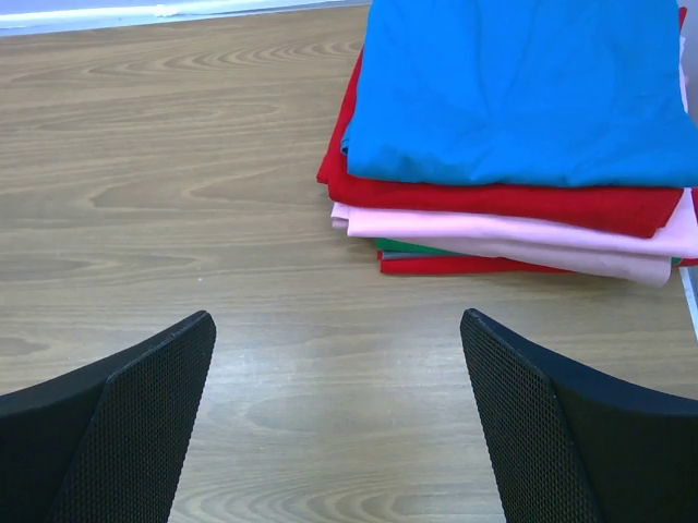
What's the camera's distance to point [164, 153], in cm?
44.8
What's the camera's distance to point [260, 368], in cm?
36.7
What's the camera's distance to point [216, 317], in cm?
38.5
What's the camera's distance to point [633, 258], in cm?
29.4
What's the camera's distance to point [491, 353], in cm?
11.8
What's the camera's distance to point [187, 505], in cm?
33.8
